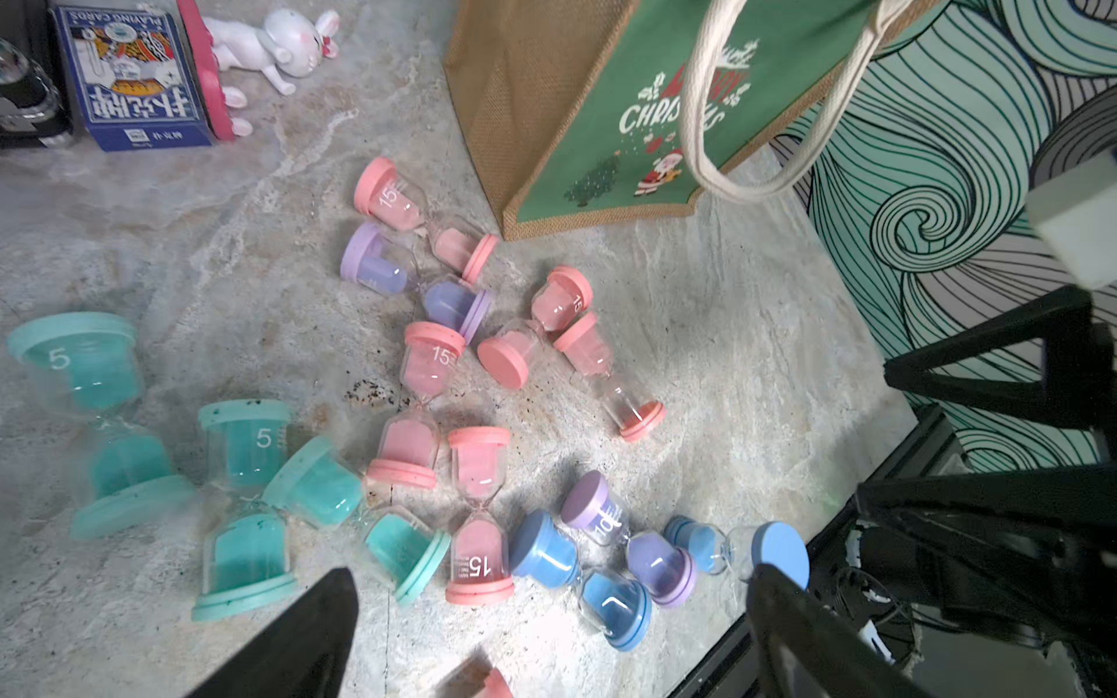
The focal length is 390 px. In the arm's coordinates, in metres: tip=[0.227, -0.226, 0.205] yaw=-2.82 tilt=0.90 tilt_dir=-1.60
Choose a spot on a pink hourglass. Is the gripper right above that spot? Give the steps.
Pink hourglass: pixel (426, 368)
Spot straight below the gripper: (443, 539)
Offset right in the picture ≈ -0.021 m
Offset up in the picture ≈ 0.098 m
Picture right, in the arm's axes = (cos(yaw), sin(yaw)) = (cos(-2.82), sin(-2.82)) = (-0.949, -0.316)
Picture up, in the arm's axes = (-sin(yaw), cos(yaw)) = (0.316, -0.949)
Move = offset right × picture right + offset up × picture up = -0.021 × (-0.949, -0.316) + 0.098 × (0.316, -0.949) = (0.051, -0.086) m
Target = tip + move = (0.227, -0.226) + (0.051, -0.086) = (0.278, -0.312) m
Distance to move = √(0.051² + (-0.086)²) = 0.100 m
Lined up (within 0.02 m)? 0.100 ≥ 0.02, so no
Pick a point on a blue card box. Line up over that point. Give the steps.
Blue card box: pixel (130, 78)
Spot straight below the gripper: (443, 539)
Offset right in the picture ≈ -0.222 m
Offset up in the picture ≈ 0.261 m
Picture right, in the arm's axes = (cos(yaw), sin(yaw)) = (cos(-2.82), sin(-2.82)) = (-0.949, -0.316)
Picture up, in the arm's axes = (-sin(yaw), cos(yaw)) = (0.316, -0.949)
Move = offset right × picture right + offset up × picture up = -0.222 × (-0.949, -0.316) + 0.261 × (0.316, -0.949) = (0.293, -0.178) m
Target = tip + move = (0.227, -0.226) + (0.293, -0.178) = (0.520, -0.404) m
Distance to move = √(0.293² + (-0.178)²) = 0.343 m
Lined up already (within 0.02 m)? 0.343 ≥ 0.02, so no
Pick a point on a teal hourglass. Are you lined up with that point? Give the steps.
Teal hourglass: pixel (248, 448)
Spot straight below the gripper: (443, 539)
Offset right in the picture ≈ -0.108 m
Offset up in the picture ≈ 0.044 m
Picture right, in the arm's axes = (cos(yaw), sin(yaw)) = (cos(-2.82), sin(-2.82)) = (-0.949, -0.316)
Picture up, in the arm's axes = (-sin(yaw), cos(yaw)) = (0.316, -0.949)
Move = offset right × picture right + offset up × picture up = -0.108 × (-0.949, -0.316) + 0.044 × (0.316, -0.949) = (0.116, -0.008) m
Target = tip + move = (0.227, -0.226) + (0.116, -0.008) = (0.343, -0.234) m
Distance to move = √(0.116² + (-0.008)²) = 0.116 m
Lined up (within 0.02 m)? 0.116 ≥ 0.02, so no
